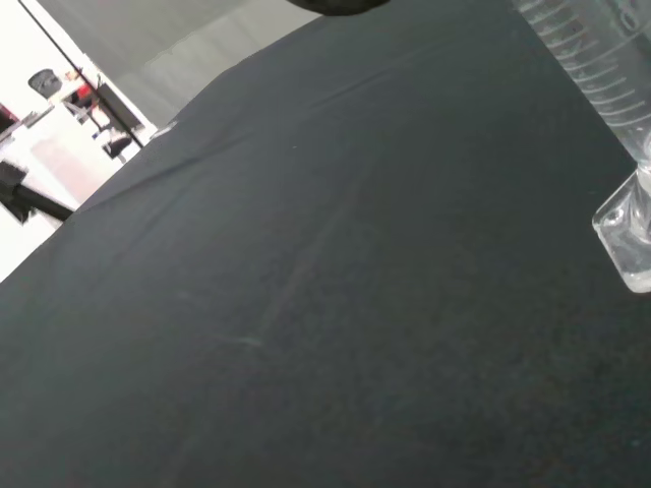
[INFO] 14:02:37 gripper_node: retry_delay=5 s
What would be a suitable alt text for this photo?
A tilted wrist-camera view of a dark covered surface, with a clear ridged object at the right edge and a bright room in the top left corner.
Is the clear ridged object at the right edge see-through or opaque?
It is see-through.
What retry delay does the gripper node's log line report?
The log line reports a retry delay of 5 s.
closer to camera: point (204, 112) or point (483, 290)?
It looks like point (483, 290) is nearer.
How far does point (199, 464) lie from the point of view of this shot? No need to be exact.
22 centimetres.
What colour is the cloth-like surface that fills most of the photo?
Dark grey or black
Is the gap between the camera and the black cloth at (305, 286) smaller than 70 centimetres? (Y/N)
Y
